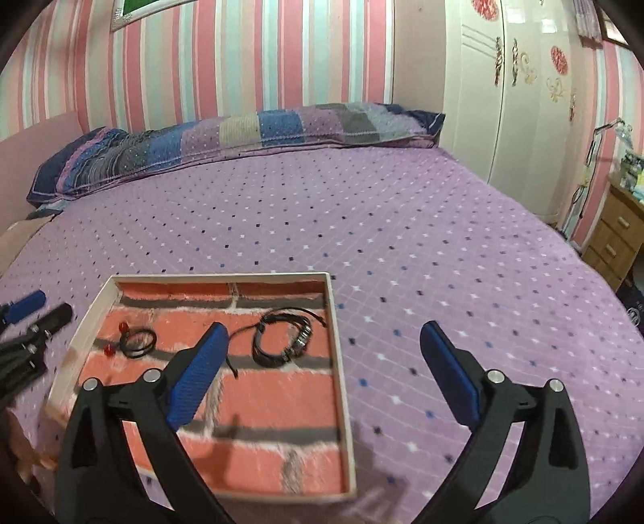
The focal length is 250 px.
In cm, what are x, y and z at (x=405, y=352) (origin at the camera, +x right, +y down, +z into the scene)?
(8.9, 10.1, 23.8)

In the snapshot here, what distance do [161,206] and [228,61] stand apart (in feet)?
3.877

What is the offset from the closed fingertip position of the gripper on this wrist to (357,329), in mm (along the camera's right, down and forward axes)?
(38, 44, 137)

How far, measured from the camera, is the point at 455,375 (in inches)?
2.89

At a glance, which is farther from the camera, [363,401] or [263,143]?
[263,143]

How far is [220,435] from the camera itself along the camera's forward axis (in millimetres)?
164

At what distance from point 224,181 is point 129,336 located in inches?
21.03

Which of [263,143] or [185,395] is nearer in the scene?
[185,395]

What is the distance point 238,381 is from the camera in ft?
0.693

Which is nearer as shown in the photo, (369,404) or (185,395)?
(185,395)

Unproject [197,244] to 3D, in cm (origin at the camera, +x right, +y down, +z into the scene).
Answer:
(-21.7, -2.1, 39.6)

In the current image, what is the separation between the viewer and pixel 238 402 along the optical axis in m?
0.193

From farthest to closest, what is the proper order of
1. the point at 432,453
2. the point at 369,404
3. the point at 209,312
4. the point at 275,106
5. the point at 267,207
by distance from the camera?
1. the point at 275,106
2. the point at 267,207
3. the point at 209,312
4. the point at 369,404
5. the point at 432,453

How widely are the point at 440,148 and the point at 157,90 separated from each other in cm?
168.1

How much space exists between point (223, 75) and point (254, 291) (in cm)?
148.3

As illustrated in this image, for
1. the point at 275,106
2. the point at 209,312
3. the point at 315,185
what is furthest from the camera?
the point at 275,106

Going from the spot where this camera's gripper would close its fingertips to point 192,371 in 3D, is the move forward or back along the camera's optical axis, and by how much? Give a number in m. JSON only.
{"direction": "back", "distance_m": 0.054}

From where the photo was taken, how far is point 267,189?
578 millimetres

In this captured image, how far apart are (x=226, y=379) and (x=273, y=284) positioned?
0.416ft

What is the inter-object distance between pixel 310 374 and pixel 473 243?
0.359 m

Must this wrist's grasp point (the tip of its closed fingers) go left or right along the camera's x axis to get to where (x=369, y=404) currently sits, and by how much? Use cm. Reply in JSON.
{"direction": "right", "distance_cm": 4.2}

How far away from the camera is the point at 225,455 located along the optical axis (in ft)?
0.490

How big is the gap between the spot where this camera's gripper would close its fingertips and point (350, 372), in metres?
0.125

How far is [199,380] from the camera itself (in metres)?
0.079

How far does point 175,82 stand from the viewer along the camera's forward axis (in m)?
1.059

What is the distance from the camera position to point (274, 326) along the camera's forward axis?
0.877 ft

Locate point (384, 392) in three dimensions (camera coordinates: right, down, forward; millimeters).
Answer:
(59, 127, 204)
